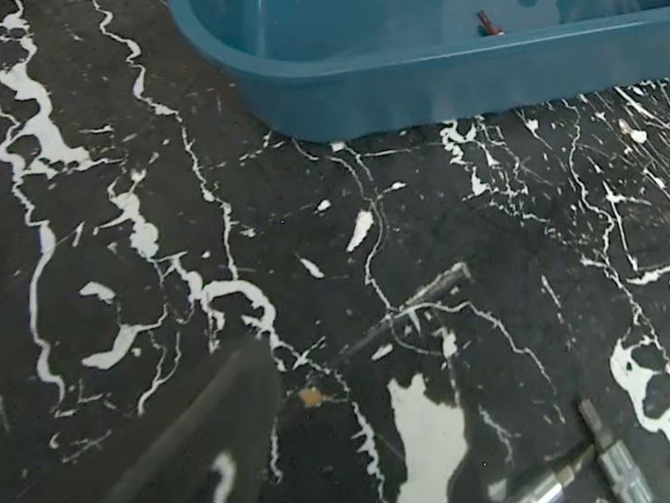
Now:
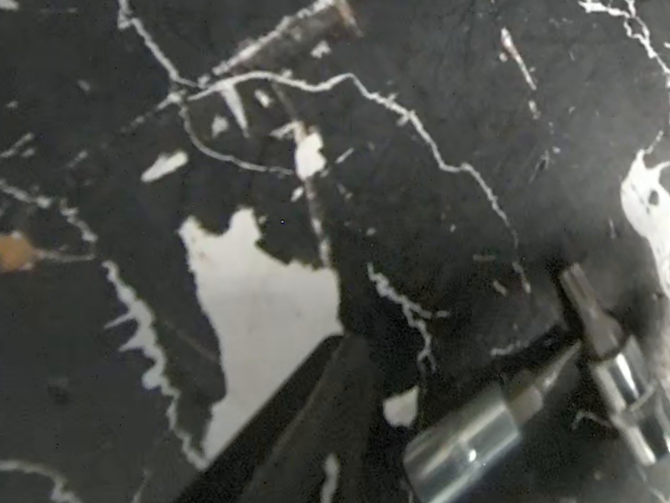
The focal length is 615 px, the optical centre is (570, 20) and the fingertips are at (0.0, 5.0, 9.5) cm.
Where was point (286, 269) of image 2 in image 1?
[438, 407]
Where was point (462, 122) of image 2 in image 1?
[523, 325]
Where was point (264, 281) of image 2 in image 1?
[427, 413]
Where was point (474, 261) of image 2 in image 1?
[533, 403]
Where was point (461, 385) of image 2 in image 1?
[529, 474]
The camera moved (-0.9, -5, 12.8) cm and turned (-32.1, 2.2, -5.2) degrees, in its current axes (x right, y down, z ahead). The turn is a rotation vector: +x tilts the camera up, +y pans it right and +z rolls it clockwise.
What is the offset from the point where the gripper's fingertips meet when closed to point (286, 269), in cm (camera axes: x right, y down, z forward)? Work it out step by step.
Match in image 1: (438, 407)
Lens distortion: small, but non-square pixels can throw off triangulation
Depth ≈ 10.5 cm
Right of the camera ≈ -4.8 cm
Down from the camera ≈ 4.0 cm
From the fingertips = (right, down, depth) − fingertips = (-4.8, 4.0, 10.5) − (0.0, 5.0, 9.5) = (-4.8, -1.0, 1.0) cm
Between the fingers? maybe
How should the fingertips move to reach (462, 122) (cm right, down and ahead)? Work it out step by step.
Match in image 1: (523, 325)
Lens distortion: small, but non-square pixels can throw off triangulation
Depth ≈ 11.4 cm
Right of the camera = (x − centre x) × depth / focal length = (462 − 570) × 11.4 / 615 = -2.0 cm
Down from the camera = (y − centre y) × depth / focal length = (122 − 20) × 11.4 / 615 = 1.9 cm
From the fingertips = (right, down, depth) − fingertips = (-2.0, 1.9, 11.4) − (0.0, 5.0, 9.5) = (-2.0, -3.1, 1.9) cm
Between the fingers? no
